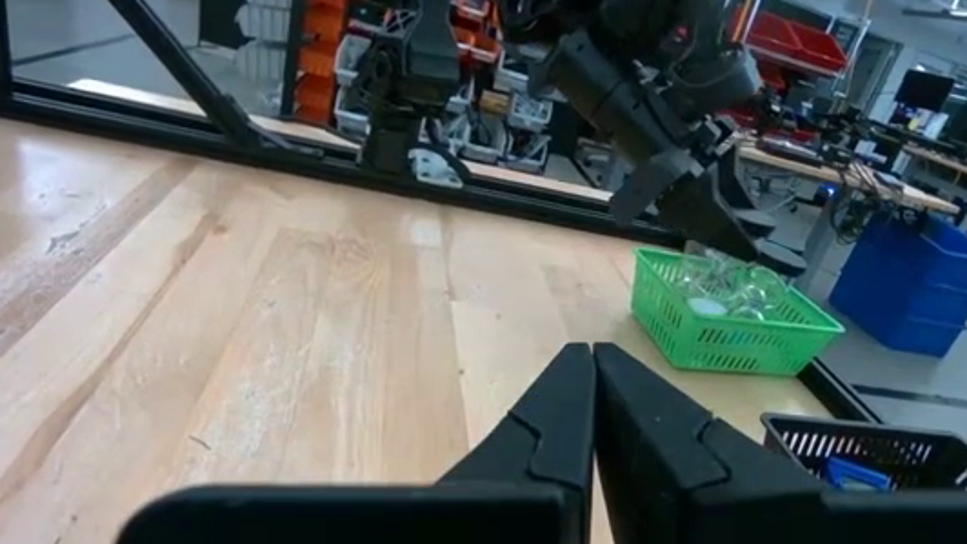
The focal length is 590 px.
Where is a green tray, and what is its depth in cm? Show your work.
Pixel: (769, 346)
Endpoints: (631, 302), (832, 337)
Apparent size = √((832 - 631)² + (337 - 302)²) = 204 px
Physical size ≈ 16.4 cm
Depth = focal length × physical size / apparent size = 590 × 16.4 / 204 = 47.4 cm
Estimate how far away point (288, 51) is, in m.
2.287
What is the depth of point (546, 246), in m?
0.624
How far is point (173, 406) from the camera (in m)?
0.294
